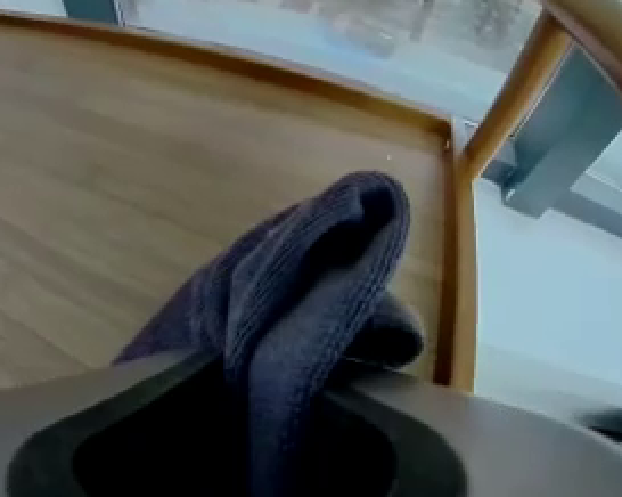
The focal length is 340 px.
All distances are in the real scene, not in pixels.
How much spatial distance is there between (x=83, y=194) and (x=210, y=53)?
151 millimetres

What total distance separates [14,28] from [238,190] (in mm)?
332

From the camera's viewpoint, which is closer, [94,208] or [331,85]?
[94,208]

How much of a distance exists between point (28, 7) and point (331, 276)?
27.41 inches

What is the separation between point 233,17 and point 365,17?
1.054ft

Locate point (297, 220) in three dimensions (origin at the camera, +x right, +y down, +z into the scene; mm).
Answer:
(-4, -8, 103)

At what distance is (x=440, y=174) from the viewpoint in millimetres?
222

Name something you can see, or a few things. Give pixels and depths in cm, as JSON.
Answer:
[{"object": "cloth", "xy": [290, 295], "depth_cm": 10.0}, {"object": "board", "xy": [53, 183], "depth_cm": 16.4}]

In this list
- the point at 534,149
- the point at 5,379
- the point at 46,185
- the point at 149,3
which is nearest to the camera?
the point at 5,379

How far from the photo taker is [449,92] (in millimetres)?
645

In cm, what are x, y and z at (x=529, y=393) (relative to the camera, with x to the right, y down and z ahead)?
(31.0, 21.1, 45.4)

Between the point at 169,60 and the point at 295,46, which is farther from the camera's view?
the point at 295,46

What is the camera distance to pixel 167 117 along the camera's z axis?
0.205m

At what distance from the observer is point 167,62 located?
0.233m

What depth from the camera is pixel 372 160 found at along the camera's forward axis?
0.216 meters

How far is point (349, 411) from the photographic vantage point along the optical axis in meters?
0.080

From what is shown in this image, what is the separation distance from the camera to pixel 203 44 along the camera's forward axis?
0.766 ft

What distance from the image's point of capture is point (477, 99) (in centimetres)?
64.8
